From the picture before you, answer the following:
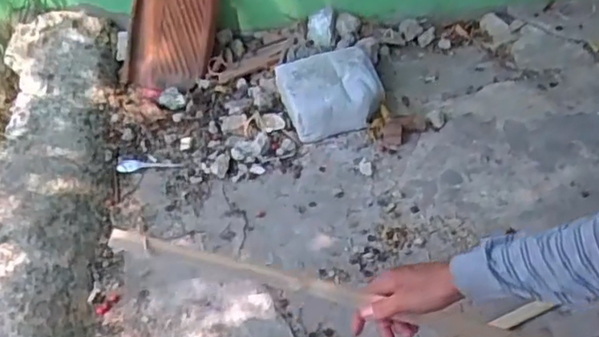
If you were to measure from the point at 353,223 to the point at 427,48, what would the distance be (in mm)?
676

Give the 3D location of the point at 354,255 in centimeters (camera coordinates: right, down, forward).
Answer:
(10.9, 17.2, 125.6)

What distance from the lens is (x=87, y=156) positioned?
144.0 cm

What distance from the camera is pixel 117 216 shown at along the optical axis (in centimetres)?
137.3

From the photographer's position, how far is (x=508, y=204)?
1305mm

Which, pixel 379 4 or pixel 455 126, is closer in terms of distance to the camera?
pixel 455 126

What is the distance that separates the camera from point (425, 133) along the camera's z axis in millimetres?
1497

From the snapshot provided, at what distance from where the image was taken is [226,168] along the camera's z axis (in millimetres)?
1449

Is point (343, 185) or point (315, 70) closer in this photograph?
point (343, 185)

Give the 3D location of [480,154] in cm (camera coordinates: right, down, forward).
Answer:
(40.8, -3.2, 143.0)

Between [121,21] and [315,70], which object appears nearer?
[315,70]

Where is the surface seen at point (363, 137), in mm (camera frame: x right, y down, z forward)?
(151, -73, 1497)

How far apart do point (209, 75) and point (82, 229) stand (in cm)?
55.7

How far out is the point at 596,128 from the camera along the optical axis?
4.776ft

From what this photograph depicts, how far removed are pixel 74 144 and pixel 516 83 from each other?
1.08 meters

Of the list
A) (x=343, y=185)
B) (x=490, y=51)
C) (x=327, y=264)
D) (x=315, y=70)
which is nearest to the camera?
(x=327, y=264)

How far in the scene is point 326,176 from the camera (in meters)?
1.42

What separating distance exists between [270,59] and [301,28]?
5.53 inches

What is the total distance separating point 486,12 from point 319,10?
1.557ft

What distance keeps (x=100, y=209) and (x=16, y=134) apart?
31.5cm

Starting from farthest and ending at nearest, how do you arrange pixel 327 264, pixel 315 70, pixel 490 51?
pixel 490 51 → pixel 315 70 → pixel 327 264

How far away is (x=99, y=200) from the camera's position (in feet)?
4.54

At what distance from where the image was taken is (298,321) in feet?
3.79
